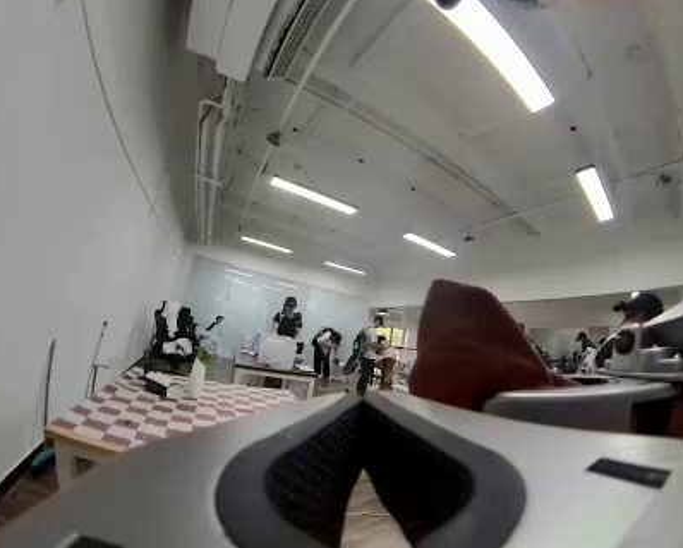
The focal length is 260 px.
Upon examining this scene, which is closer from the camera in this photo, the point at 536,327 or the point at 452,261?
the point at 536,327

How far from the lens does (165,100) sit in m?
1.634

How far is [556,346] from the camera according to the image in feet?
11.643

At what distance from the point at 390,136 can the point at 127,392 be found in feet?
10.316

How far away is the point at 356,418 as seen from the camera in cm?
9.5

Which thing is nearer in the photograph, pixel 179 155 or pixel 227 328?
pixel 179 155

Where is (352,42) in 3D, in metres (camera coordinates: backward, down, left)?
(-1.674, -1.866, -0.080)

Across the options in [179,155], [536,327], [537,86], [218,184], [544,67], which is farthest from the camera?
[536,327]

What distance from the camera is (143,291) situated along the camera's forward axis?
2.789 meters

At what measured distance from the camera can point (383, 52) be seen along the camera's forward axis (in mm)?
1723

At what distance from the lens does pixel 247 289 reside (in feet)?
16.162

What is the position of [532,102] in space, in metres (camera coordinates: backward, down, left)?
(-1.333, -1.175, -1.305)

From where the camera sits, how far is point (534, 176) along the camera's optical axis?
267.7 cm

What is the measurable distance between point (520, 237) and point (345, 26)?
13.991 ft

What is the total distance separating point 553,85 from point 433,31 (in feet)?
3.726

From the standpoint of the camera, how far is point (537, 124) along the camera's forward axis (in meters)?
1.988

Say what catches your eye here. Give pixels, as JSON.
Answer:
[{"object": "cloth", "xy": [474, 346]}]

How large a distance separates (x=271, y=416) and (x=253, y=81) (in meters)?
3.108
